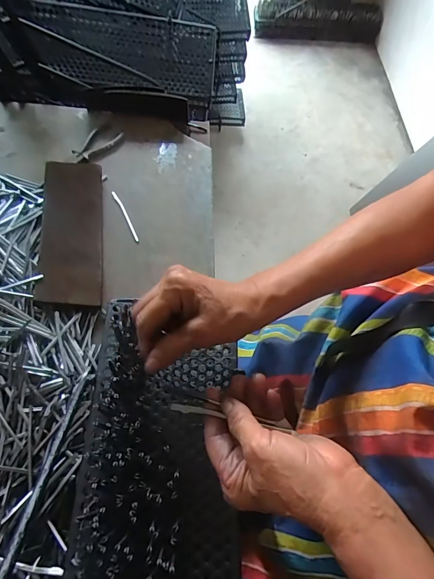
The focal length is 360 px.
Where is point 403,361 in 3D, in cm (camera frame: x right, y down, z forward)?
(15.1, 5.9, 29.4)

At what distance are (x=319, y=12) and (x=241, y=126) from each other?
84.2 centimetres

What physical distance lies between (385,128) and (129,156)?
125.1 cm

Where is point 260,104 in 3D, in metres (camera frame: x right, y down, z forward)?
(0.180, -0.771, 1.511)

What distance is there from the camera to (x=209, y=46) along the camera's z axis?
2.336 ft

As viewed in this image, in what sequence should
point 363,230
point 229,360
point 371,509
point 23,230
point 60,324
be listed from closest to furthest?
point 371,509, point 363,230, point 229,360, point 60,324, point 23,230

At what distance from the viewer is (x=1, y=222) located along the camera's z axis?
536 mm

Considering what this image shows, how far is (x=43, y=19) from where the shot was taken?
28.02 inches

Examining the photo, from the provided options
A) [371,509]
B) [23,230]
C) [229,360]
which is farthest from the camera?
[23,230]

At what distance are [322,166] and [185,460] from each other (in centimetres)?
127.9

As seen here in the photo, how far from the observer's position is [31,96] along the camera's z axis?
68.4 cm

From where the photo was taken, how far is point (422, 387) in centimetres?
26.3

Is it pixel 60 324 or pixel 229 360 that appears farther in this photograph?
pixel 60 324

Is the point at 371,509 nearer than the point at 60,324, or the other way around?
the point at 371,509

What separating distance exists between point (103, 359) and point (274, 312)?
0.622 ft

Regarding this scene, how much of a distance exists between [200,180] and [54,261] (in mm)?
267

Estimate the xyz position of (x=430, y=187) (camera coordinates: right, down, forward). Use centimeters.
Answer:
(19.5, -9.3, 33.1)

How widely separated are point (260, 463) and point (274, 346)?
0.697 ft

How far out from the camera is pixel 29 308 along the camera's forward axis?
47.1cm

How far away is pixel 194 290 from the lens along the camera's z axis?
297 millimetres

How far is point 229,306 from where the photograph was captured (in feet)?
0.991

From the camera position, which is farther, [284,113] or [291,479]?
[284,113]

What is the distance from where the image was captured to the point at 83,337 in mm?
473
